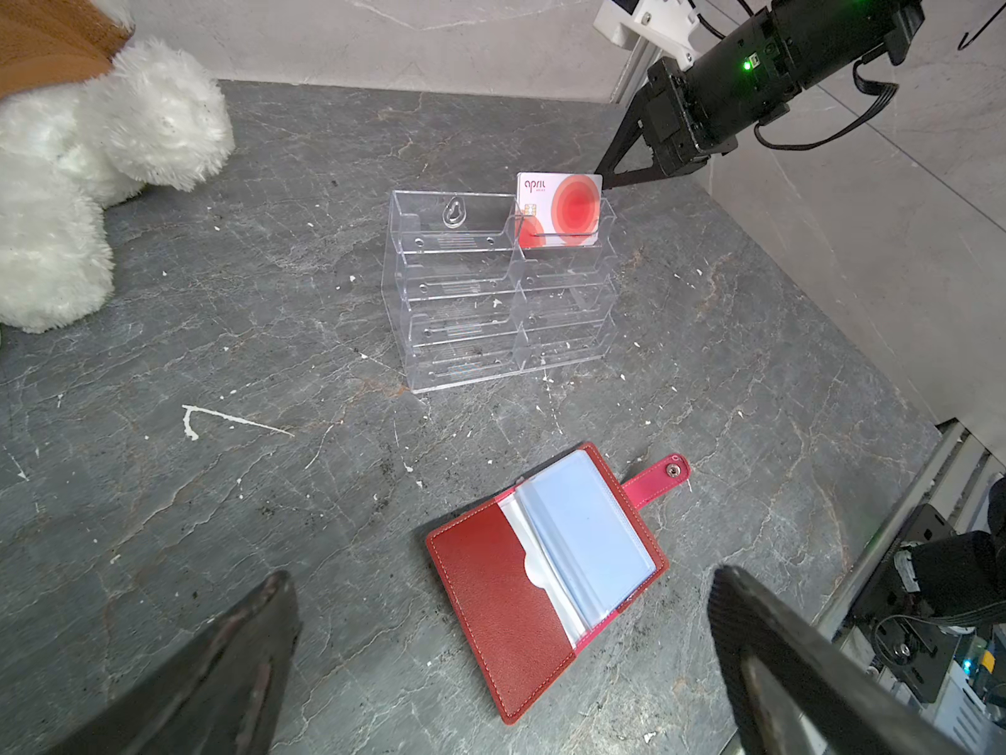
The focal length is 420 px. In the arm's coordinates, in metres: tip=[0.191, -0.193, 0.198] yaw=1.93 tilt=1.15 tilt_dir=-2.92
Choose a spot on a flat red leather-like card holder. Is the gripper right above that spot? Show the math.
Flat red leather-like card holder: pixel (486, 589)
Where the gripper would land: (406, 670)
Offset right in the image ≈ 0.044 m
Offset up in the image ≈ 0.039 m
Image right, in the arm's axes = (cos(yaw), sin(yaw)) = (cos(1.93), sin(1.93)) = (-0.352, 0.936)
Image up, in the arm's axes = (-sin(yaw), cos(yaw)) = (-0.936, -0.352)
Move = offset right · image right + offset up · image up = 0.044 · (-0.352, 0.936) + 0.039 · (-0.936, -0.352) = (-0.052, 0.027) m
Goal = tip + move = (0.191, -0.193) + (-0.052, 0.027) = (0.139, -0.166) m
Length of the move = √((-0.052)² + 0.027²) = 0.059 m
Lined up (within 0.02 m)? 0.059 ≥ 0.02, so no
